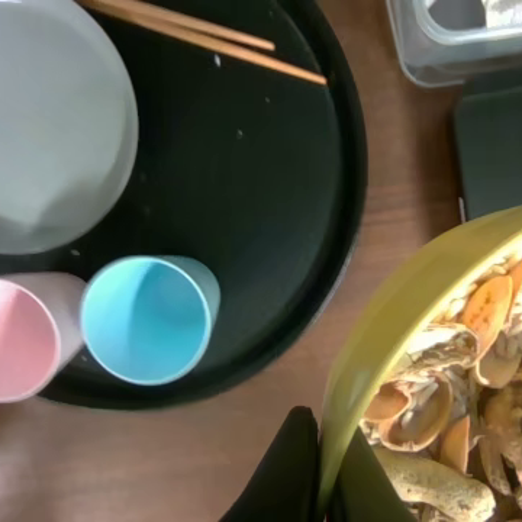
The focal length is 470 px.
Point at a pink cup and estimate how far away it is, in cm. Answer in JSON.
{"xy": [2, 321], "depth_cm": 30.7}
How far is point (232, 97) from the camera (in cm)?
34.0
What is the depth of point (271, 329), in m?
0.363
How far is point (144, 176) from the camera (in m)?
0.348
